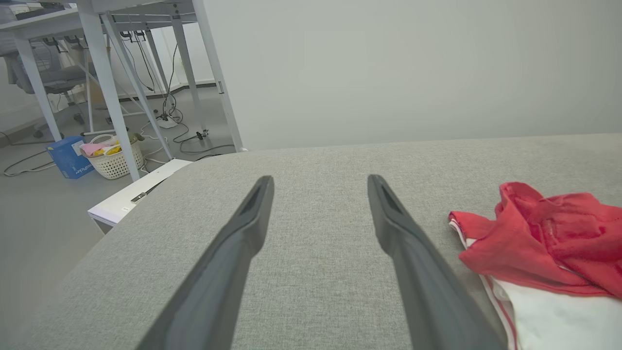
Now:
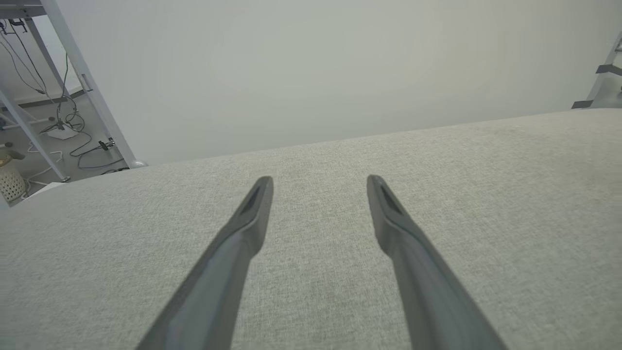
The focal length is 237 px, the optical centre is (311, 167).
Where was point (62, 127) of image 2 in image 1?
[166, 118]
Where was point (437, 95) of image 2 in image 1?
[501, 110]
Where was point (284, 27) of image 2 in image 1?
[371, 52]
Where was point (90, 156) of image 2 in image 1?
[189, 143]
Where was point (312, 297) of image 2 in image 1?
hidden
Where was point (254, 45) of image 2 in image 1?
[346, 65]
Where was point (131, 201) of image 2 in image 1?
[273, 167]
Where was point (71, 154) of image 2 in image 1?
[174, 140]
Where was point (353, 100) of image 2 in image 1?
[421, 111]
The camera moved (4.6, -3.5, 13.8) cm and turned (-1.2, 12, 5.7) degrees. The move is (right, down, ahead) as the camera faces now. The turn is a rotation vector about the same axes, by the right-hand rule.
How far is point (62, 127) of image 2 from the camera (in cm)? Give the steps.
Same point in image 1: (166, 118)
Lens distortion: too large to triangulate
Depth by eye ≈ 147.7 cm
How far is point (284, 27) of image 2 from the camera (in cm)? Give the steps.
Same point in image 1: (371, 52)
Lens distortion: small
Corrected for the turn = (371, 52) rotated by (1.2, -12, -5.7) degrees = (309, 46)
Shift in x = 309 − 284 = 25 px
Pixels from centre = 309 − 311 = -2 px
Depth = (focal length × move right − pixels from centre × move ahead) ÷ shift = (237 × 4.6 − (-2) × 13.8) ÷ 25 = (1090.2 − (-27.6)) ÷ 25 = 1117.8 ÷ 25 = 44.7 cm
